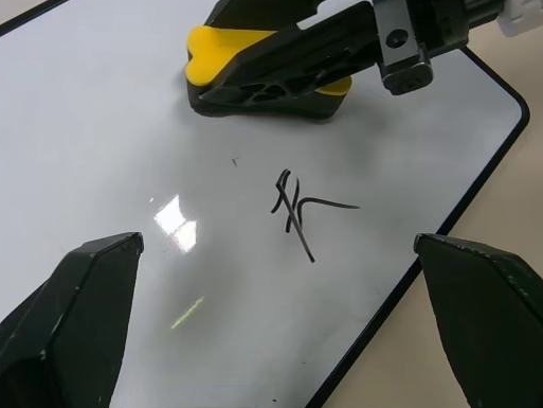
### How far is the spot at (245, 275) from me, looking through this camera, in millimetres?
162

### distance from camera to the spot at (265, 374), in millimetres?
151

### How far away does the spot at (199, 370) sit from the point where this was shot, in millimetres?
146

### Out of the spot at (112, 155) and the spot at (492, 299), which one is the farther away?
spot at (112, 155)

